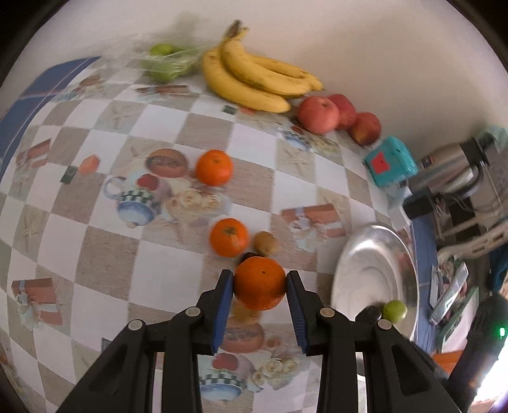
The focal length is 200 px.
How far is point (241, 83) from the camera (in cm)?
24.1
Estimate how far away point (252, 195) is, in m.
0.221
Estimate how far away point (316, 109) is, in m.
0.261
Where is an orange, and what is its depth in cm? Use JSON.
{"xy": [260, 278], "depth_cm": 11.4}
